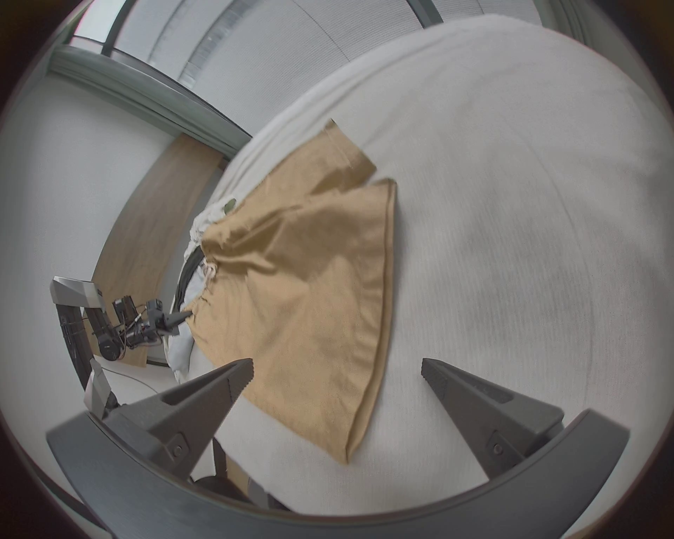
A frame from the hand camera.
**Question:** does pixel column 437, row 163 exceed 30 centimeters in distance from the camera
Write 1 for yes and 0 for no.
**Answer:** 0

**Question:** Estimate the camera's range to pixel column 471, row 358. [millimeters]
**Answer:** 80 millimeters.

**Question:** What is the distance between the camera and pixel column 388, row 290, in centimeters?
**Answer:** 12.0 centimeters.

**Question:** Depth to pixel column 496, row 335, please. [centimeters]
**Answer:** 7.6 centimeters.

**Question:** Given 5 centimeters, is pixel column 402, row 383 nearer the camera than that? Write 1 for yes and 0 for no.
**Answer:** 0

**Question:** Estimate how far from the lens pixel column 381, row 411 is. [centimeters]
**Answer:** 10.0 centimeters.

